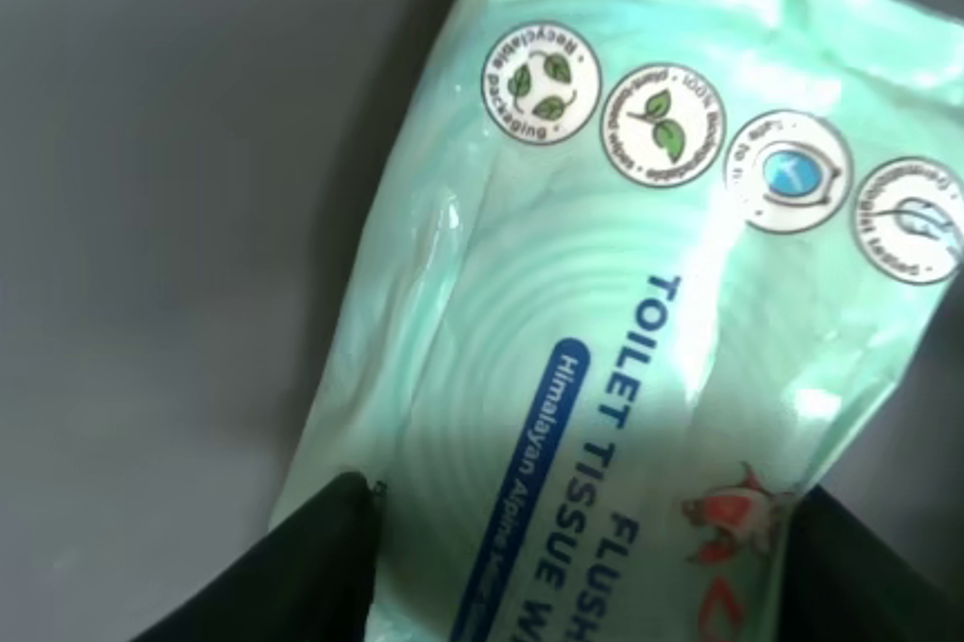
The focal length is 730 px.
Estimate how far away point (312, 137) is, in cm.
11.9
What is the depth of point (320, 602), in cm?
7.1
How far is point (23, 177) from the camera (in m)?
0.115
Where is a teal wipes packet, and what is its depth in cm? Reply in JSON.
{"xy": [716, 144], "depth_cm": 8.1}
